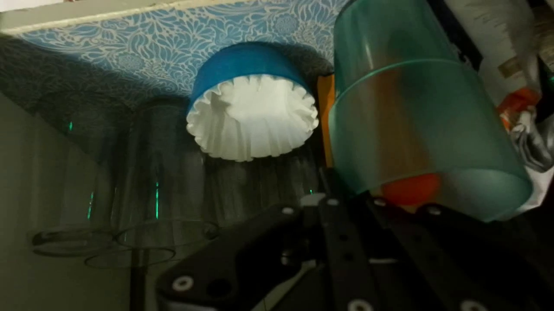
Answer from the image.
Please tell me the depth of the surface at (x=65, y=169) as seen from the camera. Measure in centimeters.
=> 28.6 cm from the camera.
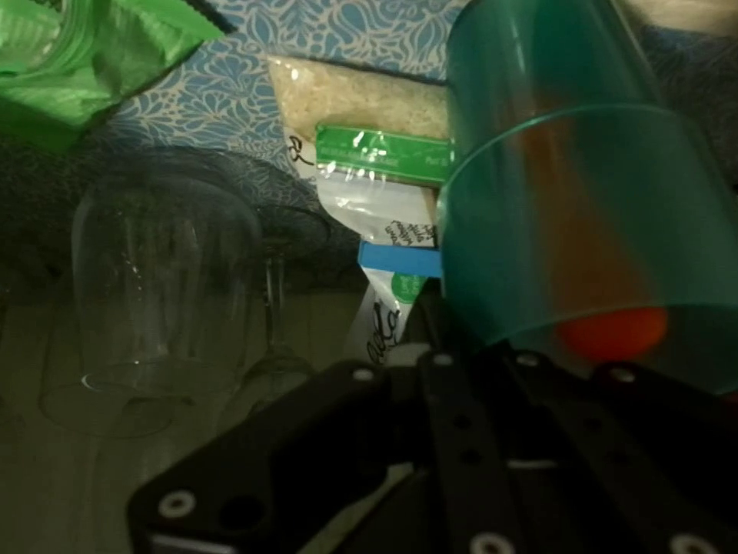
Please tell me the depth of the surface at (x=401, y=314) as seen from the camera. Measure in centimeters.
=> 27.6 cm from the camera.
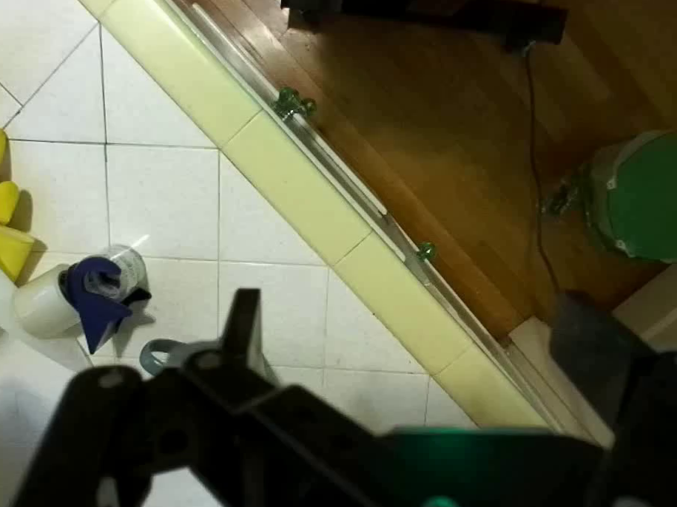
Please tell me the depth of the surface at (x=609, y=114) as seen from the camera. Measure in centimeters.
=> 149.4 cm from the camera.
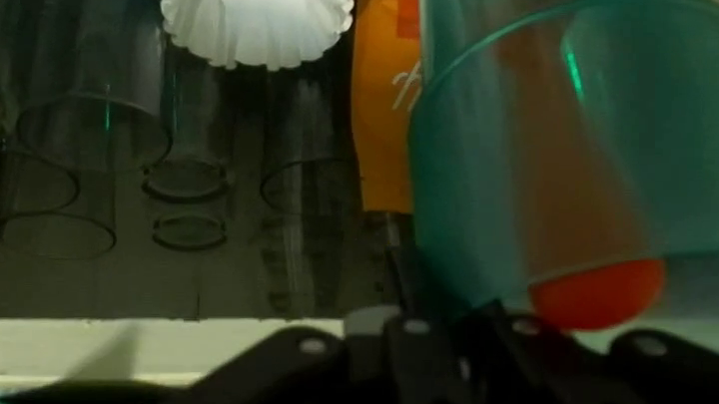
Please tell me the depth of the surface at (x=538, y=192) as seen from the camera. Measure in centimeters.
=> 14.0 cm from the camera.
